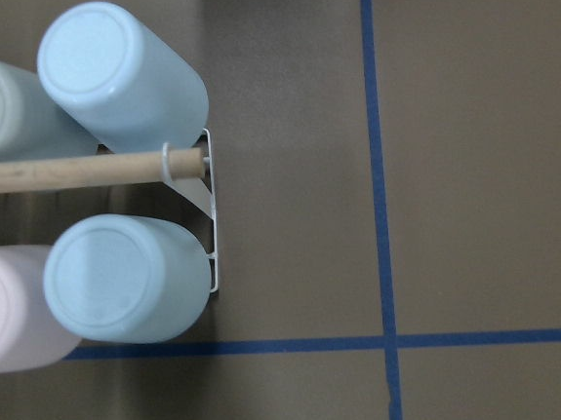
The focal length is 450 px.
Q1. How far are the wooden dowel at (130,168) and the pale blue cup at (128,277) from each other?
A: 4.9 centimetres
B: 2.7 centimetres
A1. A

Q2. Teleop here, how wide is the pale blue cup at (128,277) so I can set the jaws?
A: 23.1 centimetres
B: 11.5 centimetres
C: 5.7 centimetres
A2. C

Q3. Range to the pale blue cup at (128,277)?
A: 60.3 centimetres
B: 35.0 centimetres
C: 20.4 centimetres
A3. C

